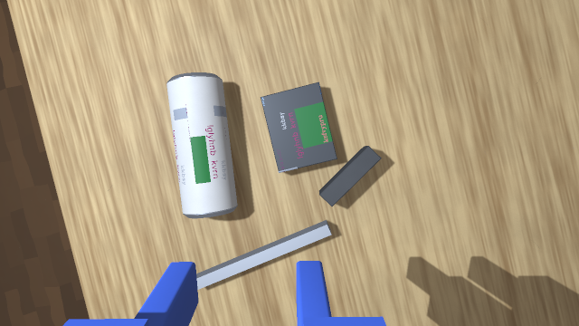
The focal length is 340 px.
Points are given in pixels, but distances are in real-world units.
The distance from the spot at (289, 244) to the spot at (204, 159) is 0.116 metres.
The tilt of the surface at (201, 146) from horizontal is 15°.
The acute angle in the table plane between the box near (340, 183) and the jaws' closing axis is 45°.
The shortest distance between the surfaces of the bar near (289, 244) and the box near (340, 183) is 0.019 metres.
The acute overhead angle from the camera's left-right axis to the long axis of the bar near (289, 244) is 24°.
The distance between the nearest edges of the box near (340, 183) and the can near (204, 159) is 0.082 metres.
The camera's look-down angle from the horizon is 85°.
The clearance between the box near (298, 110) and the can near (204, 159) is 0.035 metres.
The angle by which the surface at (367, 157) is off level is 1°.
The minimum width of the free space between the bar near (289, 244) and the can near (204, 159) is 0.048 metres.
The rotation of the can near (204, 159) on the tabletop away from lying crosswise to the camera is 83°.
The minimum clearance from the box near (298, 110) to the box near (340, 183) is 0.011 metres.
